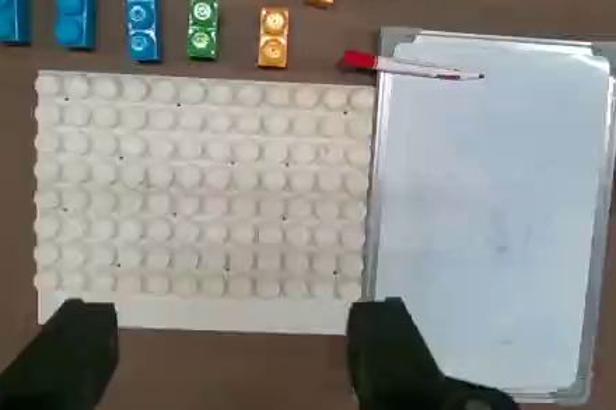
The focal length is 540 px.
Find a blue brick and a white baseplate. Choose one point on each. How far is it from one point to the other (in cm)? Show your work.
Blue brick: pixel (143, 11), depth ≈ 57.3 cm
White baseplate: pixel (202, 200), depth ≈ 61.2 cm
Difference across the image ≈ 21.2 cm
Depth difference = 61.2 - 57.3 = 3.9 cm
Distance = √(difference across the image² + depth difference²) = √(21.2² + 3.9²) = 21.6 cm
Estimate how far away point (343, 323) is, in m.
0.650
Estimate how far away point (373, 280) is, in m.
0.633
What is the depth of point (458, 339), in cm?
64.7
